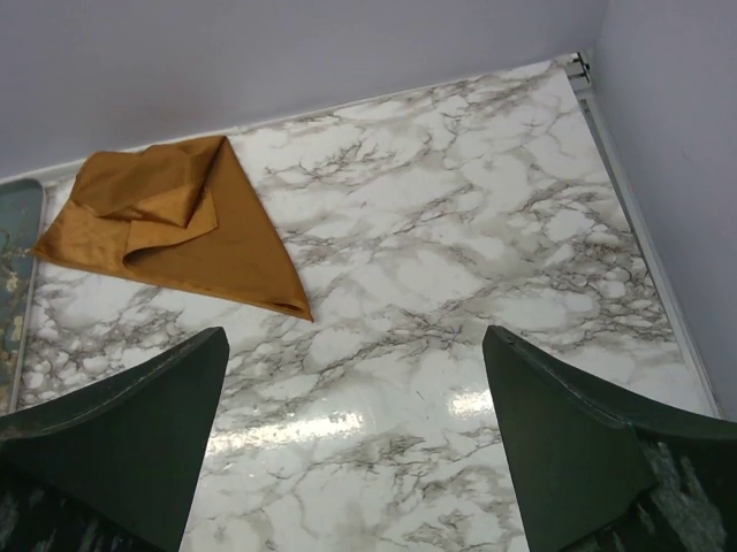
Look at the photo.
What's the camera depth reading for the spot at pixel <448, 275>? 57 cm
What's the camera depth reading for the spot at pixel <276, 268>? 61 cm
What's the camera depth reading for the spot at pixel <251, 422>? 55 cm
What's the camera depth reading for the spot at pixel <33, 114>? 66 cm
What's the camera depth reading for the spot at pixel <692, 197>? 48 cm
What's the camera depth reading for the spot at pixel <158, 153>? 68 cm
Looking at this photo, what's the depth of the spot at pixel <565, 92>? 64 cm
